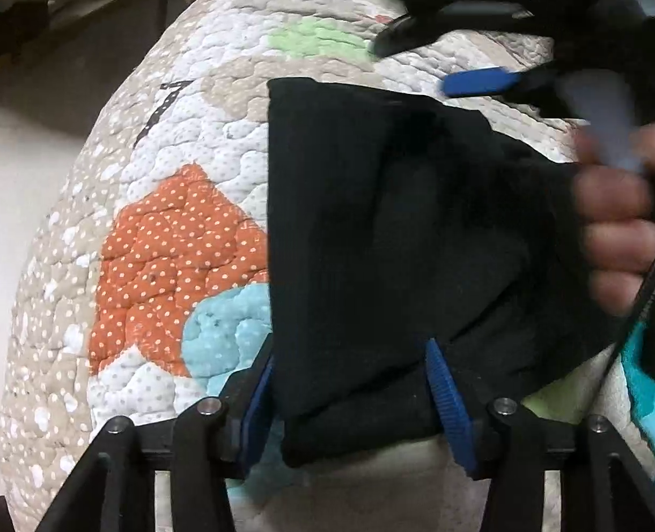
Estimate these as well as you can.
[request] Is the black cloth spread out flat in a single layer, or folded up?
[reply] The black cloth is folded up.
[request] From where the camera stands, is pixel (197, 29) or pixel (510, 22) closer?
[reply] pixel (510, 22)
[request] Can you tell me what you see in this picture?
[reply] A folded piece of black cloth lies on a patterned patchwork quilt, with black and blue gripper jaws at the bottom and a hand holding a black and blue tool at the upper right.
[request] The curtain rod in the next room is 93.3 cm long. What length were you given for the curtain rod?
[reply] The curtain rod is 93.3 cm long.
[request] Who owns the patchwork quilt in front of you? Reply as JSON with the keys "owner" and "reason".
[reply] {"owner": null, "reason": "The photo can't show who owns the quilt."}
